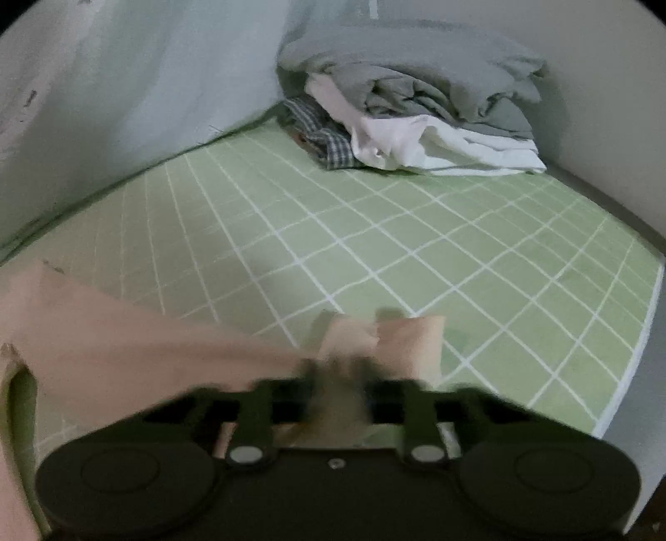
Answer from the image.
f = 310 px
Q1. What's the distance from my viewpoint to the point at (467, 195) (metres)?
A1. 0.360

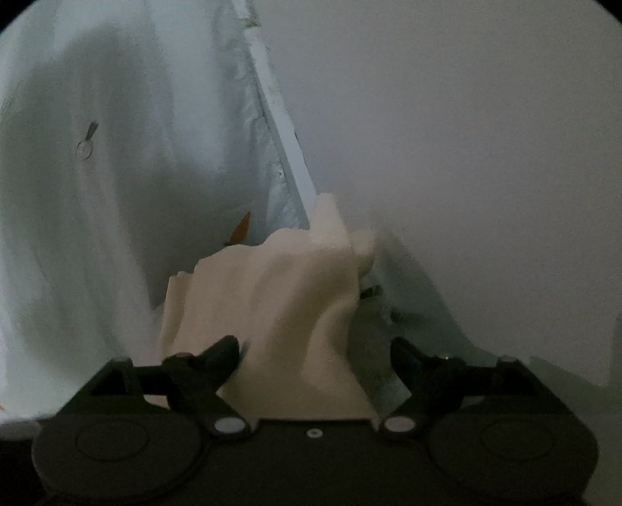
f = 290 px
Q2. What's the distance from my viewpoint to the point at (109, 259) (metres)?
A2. 0.315

